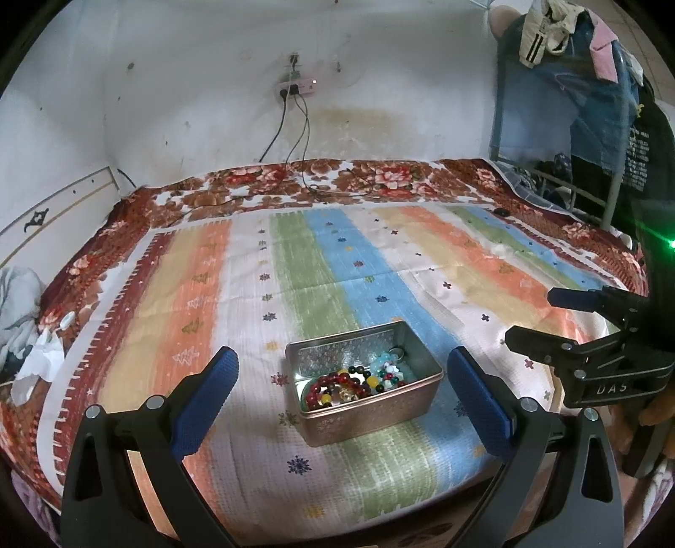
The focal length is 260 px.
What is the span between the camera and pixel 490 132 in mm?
1227

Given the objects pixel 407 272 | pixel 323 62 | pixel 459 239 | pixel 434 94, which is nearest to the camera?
pixel 407 272

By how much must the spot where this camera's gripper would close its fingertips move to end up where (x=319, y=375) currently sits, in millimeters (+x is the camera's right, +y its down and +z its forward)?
(-27, 82, 165)

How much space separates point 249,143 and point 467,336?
1.15m

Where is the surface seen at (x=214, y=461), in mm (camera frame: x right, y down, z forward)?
(-129, 184, 189)

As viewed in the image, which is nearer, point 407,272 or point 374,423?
point 374,423

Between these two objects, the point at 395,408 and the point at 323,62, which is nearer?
the point at 395,408

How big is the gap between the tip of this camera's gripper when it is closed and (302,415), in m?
0.10

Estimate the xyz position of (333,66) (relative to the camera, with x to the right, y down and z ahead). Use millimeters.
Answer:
(-40, -975, 897)

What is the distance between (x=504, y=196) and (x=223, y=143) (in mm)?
1378

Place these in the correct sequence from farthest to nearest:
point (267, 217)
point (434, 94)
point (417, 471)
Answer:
point (434, 94) > point (267, 217) > point (417, 471)

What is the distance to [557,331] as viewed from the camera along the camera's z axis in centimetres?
33.0

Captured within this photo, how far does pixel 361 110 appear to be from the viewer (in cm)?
105.0

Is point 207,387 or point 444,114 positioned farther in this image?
point 444,114

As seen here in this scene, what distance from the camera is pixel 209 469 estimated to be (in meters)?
0.18

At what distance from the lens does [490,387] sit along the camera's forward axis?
7.5 cm

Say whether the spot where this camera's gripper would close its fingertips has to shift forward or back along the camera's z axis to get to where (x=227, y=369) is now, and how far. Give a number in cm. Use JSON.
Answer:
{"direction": "back", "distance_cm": 3.2}

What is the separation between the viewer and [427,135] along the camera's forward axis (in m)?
1.18

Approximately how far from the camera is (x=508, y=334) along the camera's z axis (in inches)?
5.62

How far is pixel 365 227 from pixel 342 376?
0.48m

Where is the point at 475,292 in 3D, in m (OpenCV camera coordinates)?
(0.258, 0.027, 0.456)

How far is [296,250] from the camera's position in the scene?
1.890 feet

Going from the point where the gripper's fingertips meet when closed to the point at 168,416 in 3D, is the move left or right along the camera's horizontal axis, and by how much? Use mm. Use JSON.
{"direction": "left", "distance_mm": 55}

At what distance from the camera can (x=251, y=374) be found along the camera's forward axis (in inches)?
11.62

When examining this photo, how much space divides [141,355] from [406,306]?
43.8cm

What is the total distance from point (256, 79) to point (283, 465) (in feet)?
4.26

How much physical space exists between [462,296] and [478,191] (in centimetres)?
92.8
